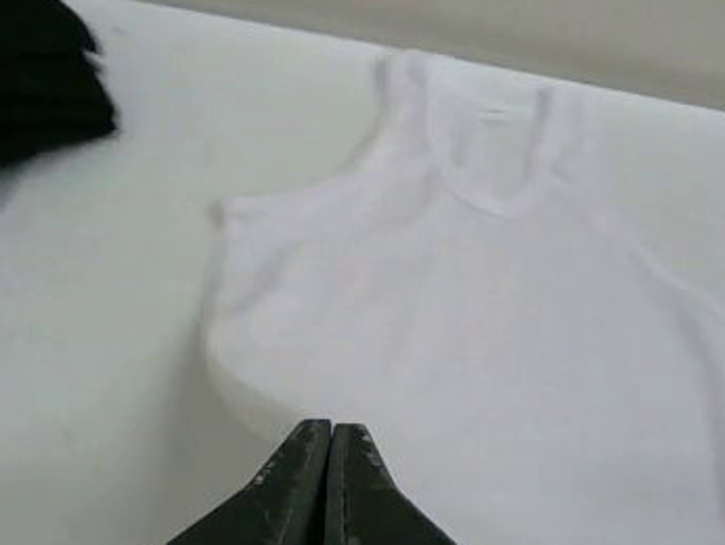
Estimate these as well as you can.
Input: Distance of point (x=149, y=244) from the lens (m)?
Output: The depth is 0.481 m.
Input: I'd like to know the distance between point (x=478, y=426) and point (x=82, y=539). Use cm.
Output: Around 21.5 cm.
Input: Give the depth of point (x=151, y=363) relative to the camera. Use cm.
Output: 42.6 cm or so.
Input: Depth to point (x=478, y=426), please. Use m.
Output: 0.449 m or so.
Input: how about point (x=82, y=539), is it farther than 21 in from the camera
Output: nope
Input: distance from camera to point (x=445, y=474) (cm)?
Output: About 42.3 cm.
